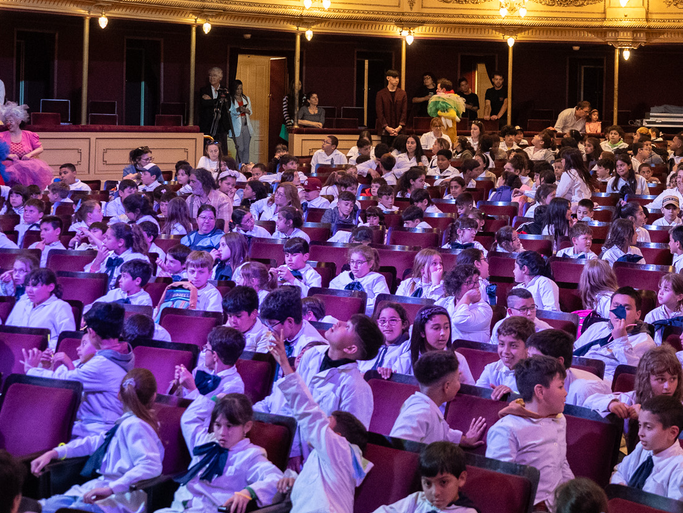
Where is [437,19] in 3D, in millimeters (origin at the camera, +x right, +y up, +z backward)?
(1792, 4461, -22162)

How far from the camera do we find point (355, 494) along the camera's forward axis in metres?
5.21

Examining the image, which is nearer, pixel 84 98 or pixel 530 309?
pixel 530 309

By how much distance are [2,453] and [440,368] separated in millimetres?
1996

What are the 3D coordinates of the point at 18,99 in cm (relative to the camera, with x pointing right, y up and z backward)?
(-533, 269, -2098)

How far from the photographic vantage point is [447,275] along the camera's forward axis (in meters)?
8.03

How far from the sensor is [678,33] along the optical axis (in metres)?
21.4

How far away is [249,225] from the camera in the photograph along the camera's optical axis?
12254 millimetres

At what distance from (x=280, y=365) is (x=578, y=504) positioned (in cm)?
290

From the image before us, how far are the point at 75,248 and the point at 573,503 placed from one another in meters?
7.70

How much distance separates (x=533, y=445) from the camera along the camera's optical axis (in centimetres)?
520

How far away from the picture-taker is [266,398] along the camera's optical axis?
6.24m

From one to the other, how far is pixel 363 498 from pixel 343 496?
0.28 m

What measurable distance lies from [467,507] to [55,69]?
1803cm

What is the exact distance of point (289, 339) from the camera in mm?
7440

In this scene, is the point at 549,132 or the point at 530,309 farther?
the point at 549,132

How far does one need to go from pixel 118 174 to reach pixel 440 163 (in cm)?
508

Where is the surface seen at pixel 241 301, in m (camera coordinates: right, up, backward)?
(-0.54, -0.24, -7.02)

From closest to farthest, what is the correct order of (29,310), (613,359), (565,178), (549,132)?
(613,359), (29,310), (565,178), (549,132)

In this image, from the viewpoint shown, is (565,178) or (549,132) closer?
(565,178)

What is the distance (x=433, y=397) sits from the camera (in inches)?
221

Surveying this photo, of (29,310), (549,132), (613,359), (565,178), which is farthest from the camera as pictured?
(549,132)

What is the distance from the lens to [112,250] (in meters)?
10.00
